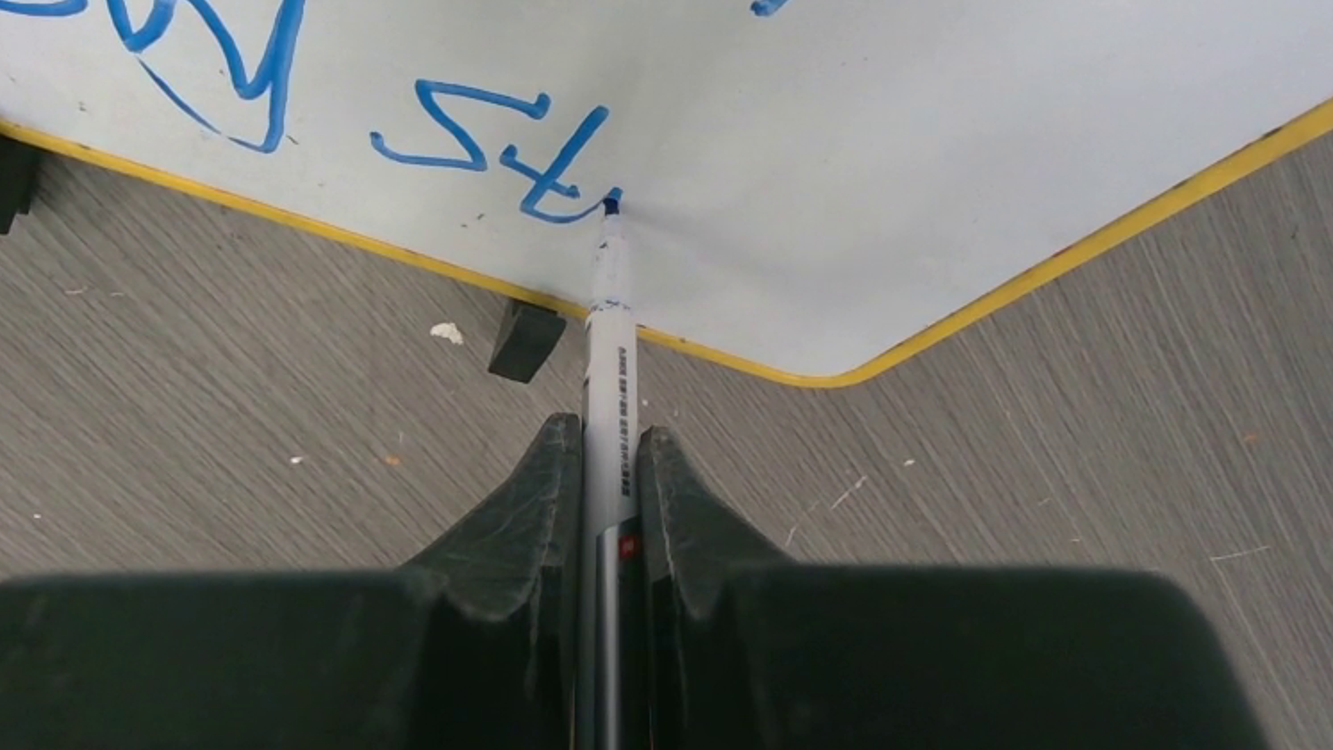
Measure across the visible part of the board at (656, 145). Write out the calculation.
Actual size ≈ 25.9 cm
Edges: (49, 145), (1292, 145)
Apparent size = 1292 - 49 = 1243 px
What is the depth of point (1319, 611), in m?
0.343
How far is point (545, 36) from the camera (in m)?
0.131
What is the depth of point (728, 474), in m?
0.271
